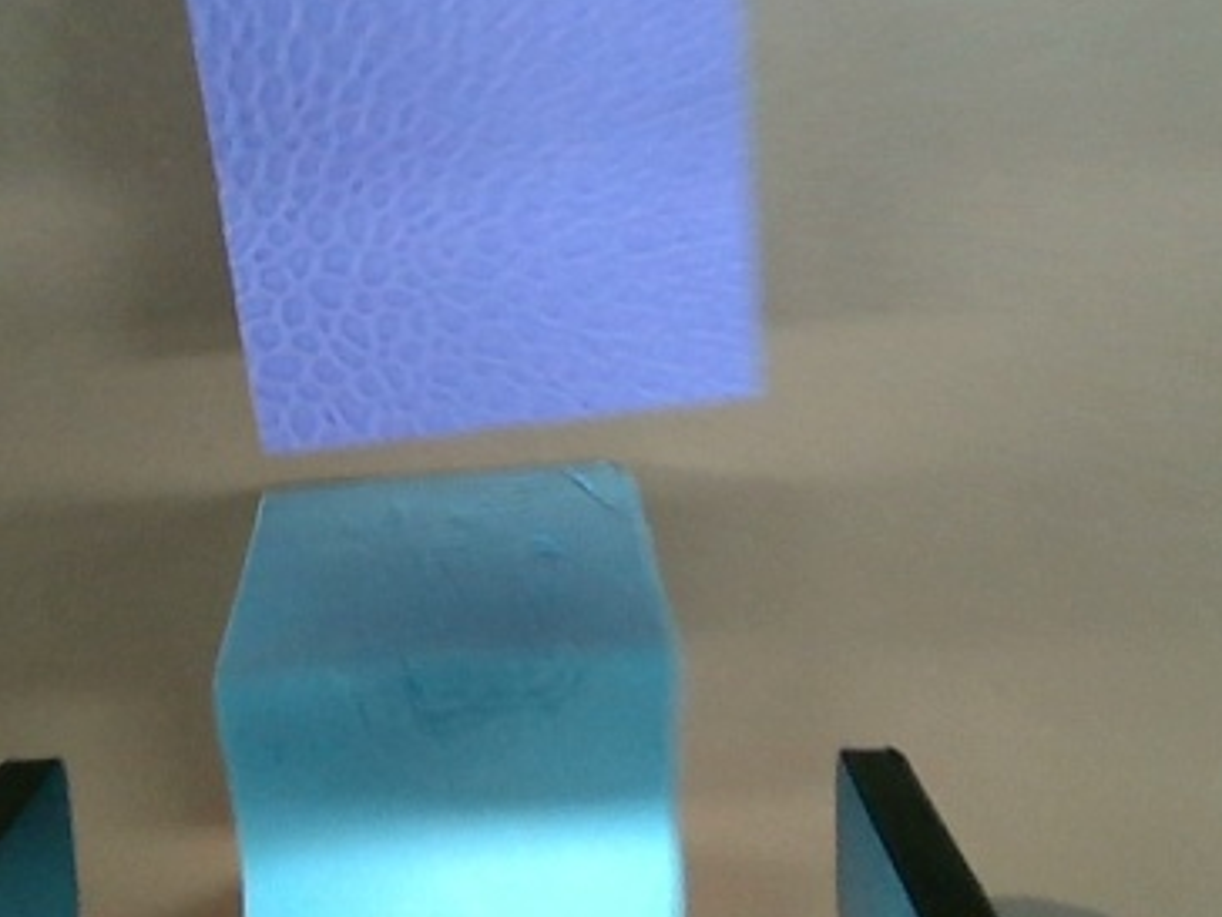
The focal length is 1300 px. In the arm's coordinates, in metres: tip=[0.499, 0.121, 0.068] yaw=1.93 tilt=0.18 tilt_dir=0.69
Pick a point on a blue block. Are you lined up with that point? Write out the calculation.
Blue block: at (454, 777)
Where the gripper would land: (456, 780)
Gap right in the picture: about 0.000 m
Gap up in the picture: about 0.008 m
Picture right, in the arm's axes = (cos(yaw), sin(yaw)) = (cos(1.93), sin(1.93)) = (-0.352, 0.936)
Picture up, in the arm's axes = (-sin(yaw), cos(yaw)) = (-0.936, -0.352)
Move = gap right * picture right + gap up * picture up = 0.000 * (-0.352, 0.936) + 0.008 * (-0.936, -0.352) = (-0.007, -0.003) m
New position = tip + move = (0.499, 0.121) + (-0.007, -0.003) = (0.492, 0.118) m
Length of the move = sqrt((-0.007)^2 + (-0.003)^2) = 0.008 m
Lined up (within 0.02 m)? 0.008 < 0.02, so yes
